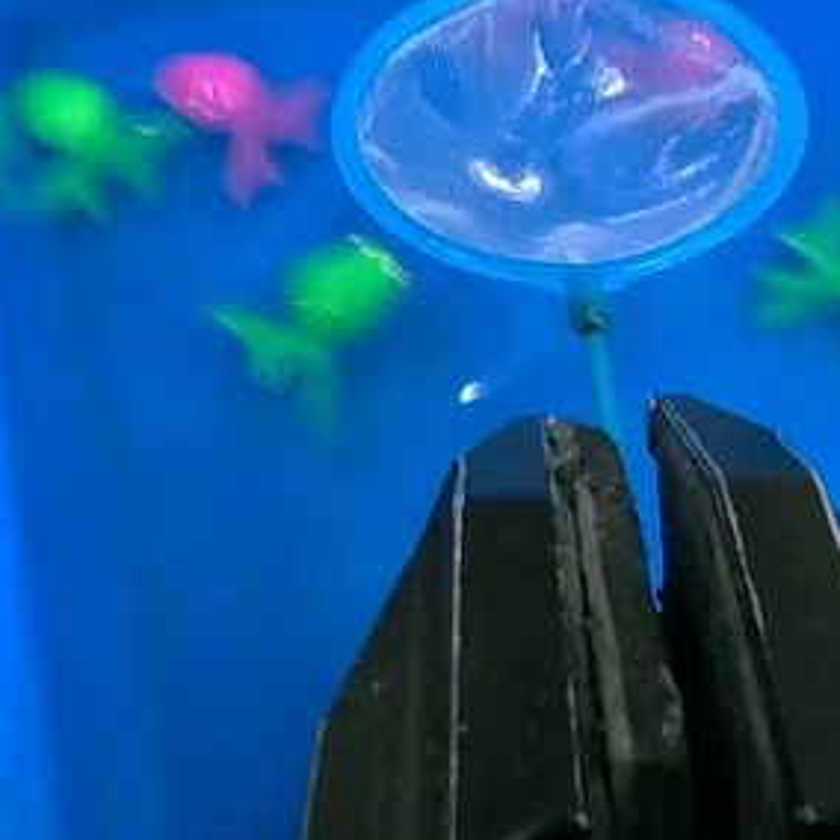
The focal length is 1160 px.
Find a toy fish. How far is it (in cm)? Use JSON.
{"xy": [344, 285], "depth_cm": 20.8}
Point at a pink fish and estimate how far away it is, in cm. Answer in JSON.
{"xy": [220, 93], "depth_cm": 23.7}
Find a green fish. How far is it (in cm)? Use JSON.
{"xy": [54, 128], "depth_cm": 22.7}
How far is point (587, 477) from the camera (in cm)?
7.9
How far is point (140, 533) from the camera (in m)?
0.187
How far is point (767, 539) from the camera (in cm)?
7.0
